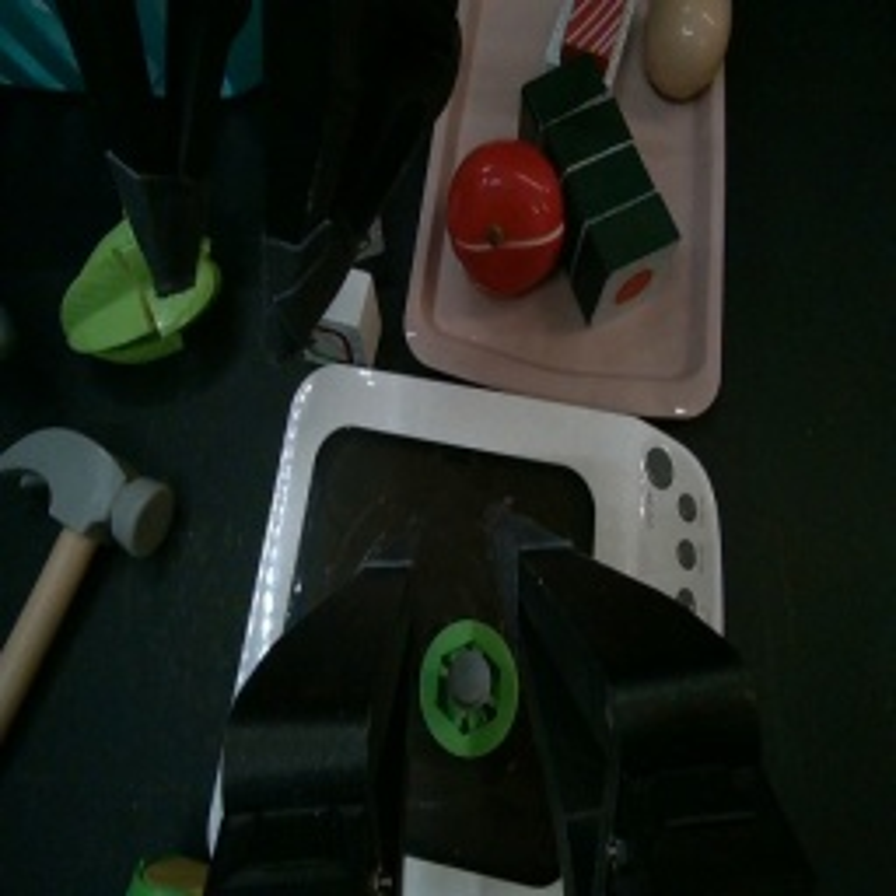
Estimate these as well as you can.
The pink tray at (698, 281), as compared with the red tomato at (509, 211), is found further to the right in the image.
The way the white kitchen scale at (666, 526) must go, vertically in the frame, to land at the red tomato at (509, 211) is up.
Left/right direction to push the white kitchen scale at (666, 526) to the red tomato at (509, 211): left.
